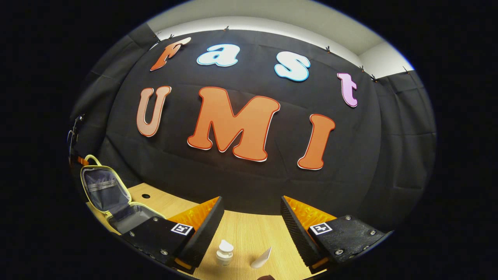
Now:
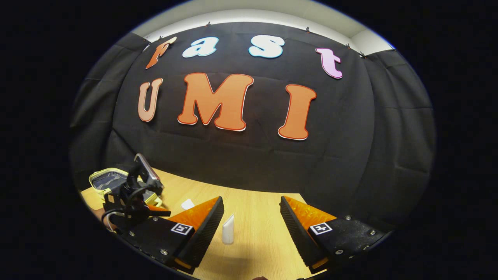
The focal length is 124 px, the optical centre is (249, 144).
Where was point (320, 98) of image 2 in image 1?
[337, 128]
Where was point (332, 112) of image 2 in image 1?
[345, 142]
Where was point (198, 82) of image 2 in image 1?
[216, 100]
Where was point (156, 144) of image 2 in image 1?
[158, 164]
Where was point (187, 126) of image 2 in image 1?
[198, 150]
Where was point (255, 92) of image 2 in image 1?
[278, 119]
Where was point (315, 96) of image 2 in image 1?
[334, 127]
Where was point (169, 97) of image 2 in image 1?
[176, 110]
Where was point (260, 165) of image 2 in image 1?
[274, 193]
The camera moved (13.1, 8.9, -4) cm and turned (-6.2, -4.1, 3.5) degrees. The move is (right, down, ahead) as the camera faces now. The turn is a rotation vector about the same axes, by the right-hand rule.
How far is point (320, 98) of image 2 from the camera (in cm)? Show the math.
In image 1: (337, 128)
Lens distortion: too large to triangulate
Depth ≈ 52.0 cm
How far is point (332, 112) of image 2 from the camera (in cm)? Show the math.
In image 1: (345, 142)
Lens distortion: too large to triangulate
Depth ≈ 53.7 cm
